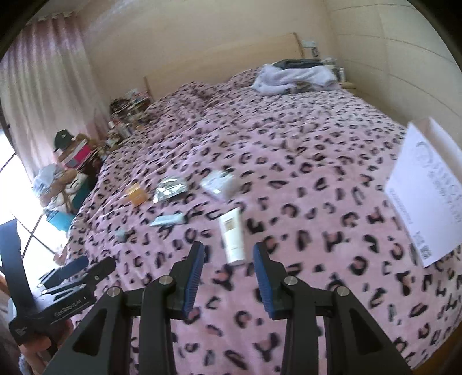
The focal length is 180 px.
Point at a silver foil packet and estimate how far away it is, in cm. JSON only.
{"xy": [170, 186], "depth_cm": 45.7}
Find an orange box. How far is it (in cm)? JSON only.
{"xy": [137, 194], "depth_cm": 48.2}
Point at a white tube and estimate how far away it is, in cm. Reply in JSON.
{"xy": [230, 220], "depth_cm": 33.6}
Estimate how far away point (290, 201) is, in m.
0.338
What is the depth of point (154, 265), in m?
0.345
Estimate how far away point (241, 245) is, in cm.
29.8
